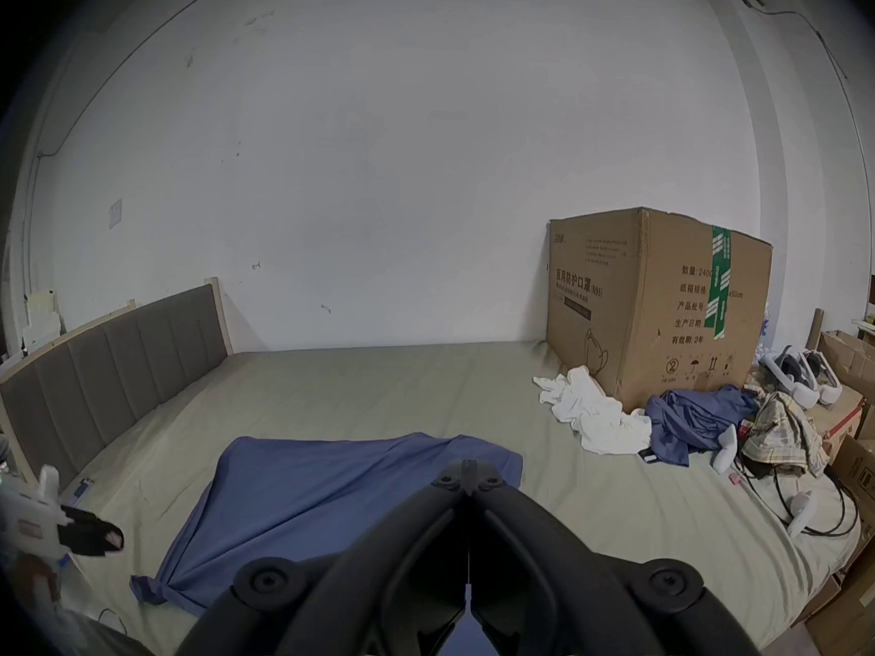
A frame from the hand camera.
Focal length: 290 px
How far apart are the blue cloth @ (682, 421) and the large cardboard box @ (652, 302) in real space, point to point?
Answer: ~27.2cm
